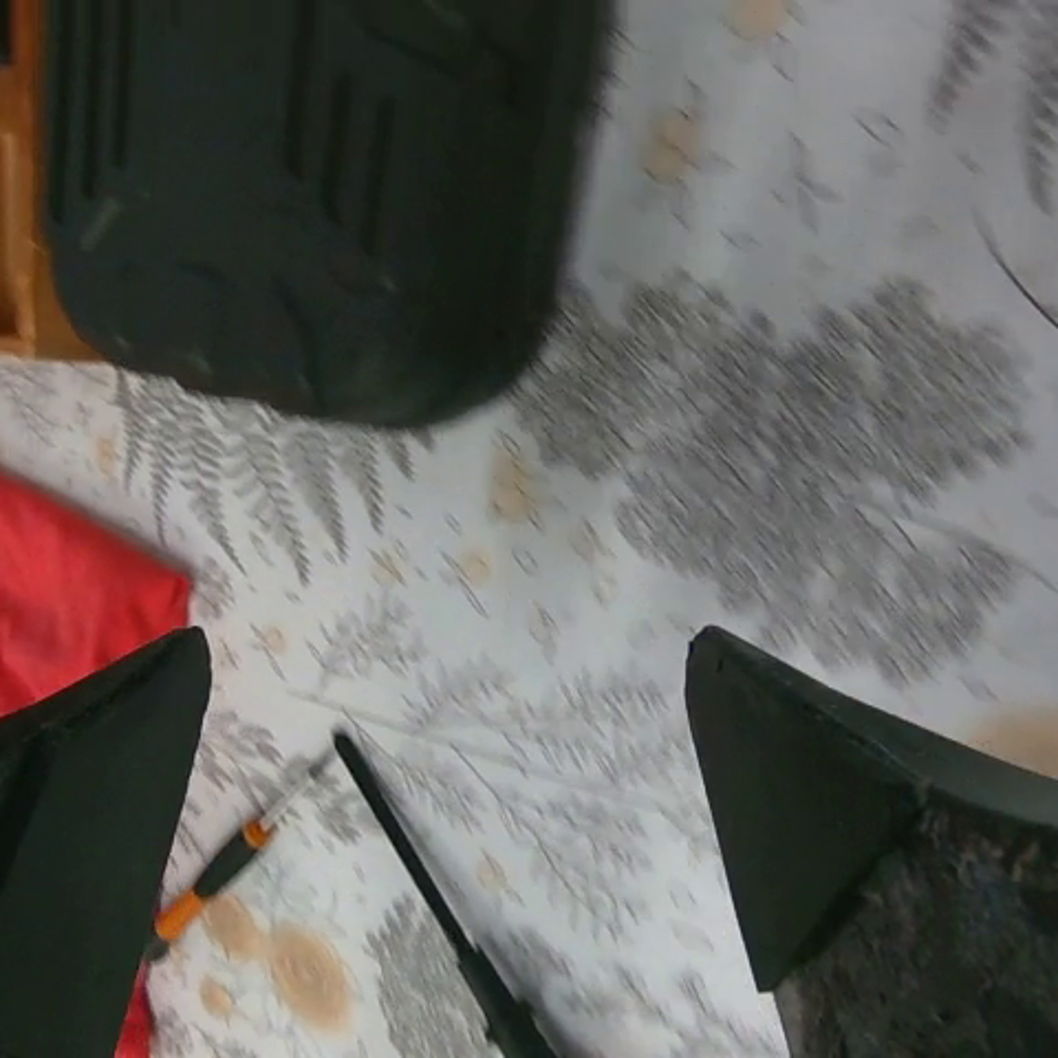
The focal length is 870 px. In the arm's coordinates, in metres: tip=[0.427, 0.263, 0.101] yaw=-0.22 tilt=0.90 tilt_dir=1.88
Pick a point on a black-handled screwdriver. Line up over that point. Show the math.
Black-handled screwdriver: at (512, 1026)
Spot straight below the gripper: (641, 570)
Error right in the picture: about -0.033 m
Error up in the picture: about -0.138 m
Picture right, in the arm's axes = (cos(yaw), sin(yaw)) = (cos(-0.22), sin(-0.22)) = (0.976, -0.218)
Picture up, in the arm's axes = (-sin(yaw), cos(yaw)) = (0.218, 0.976)
Move = error right * picture right + error up * picture up = -0.033 * (0.976, -0.218) + (-0.138) * (0.218, 0.976) = (-0.062, -0.127) m
Target = tip + move = (0.427, 0.263) + (-0.062, -0.127) = (0.365, 0.136) m
Length of the move = sqrt((-0.062)^2 + (-0.127)^2) = 0.141 m
Lined up already (within 0.02 m)? 0.141 >= 0.02, so no
